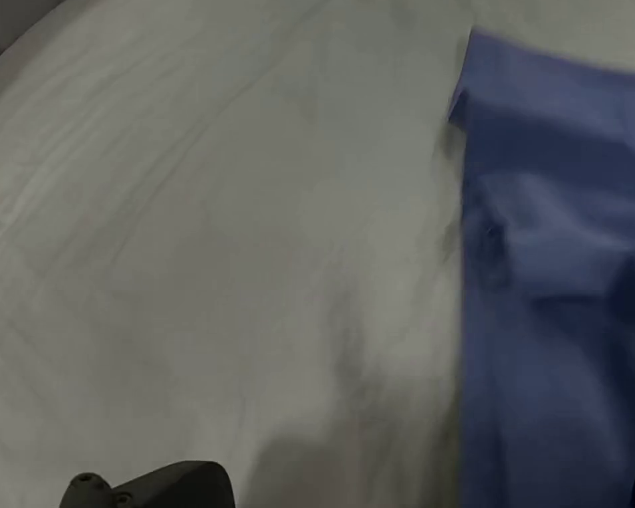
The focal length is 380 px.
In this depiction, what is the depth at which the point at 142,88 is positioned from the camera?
0.222 metres

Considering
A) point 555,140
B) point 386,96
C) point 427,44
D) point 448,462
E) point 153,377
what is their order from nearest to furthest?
point 448,462 → point 153,377 → point 555,140 → point 386,96 → point 427,44

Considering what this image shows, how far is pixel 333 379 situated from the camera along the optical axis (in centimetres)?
11.3

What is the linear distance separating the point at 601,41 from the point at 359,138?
246 millimetres

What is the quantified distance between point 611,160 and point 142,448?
22.8cm

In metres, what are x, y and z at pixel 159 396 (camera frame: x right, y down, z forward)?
(-0.056, 0.046, 0.119)

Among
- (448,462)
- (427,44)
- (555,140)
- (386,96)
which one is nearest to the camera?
(448,462)

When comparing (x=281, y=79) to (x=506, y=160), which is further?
(x=281, y=79)

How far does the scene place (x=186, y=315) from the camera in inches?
5.25

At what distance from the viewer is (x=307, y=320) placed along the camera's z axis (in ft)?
0.411

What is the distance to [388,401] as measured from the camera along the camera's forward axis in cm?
10.7

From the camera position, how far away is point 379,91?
186 mm

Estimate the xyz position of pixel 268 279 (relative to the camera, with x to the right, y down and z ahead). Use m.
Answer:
(-0.018, 0.009, 0.136)

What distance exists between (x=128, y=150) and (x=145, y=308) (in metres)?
0.098

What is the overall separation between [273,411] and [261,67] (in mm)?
188

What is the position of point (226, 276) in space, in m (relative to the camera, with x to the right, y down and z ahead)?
(-0.033, 0.008, 0.139)

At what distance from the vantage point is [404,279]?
0.128 meters

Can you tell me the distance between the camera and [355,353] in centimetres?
11.7

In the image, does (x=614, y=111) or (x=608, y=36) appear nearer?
(x=614, y=111)

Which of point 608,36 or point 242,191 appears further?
point 608,36

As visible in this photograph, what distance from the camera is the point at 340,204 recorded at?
14.9 centimetres

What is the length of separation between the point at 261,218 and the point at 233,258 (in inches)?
0.76

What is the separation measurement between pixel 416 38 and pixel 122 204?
0.636ft
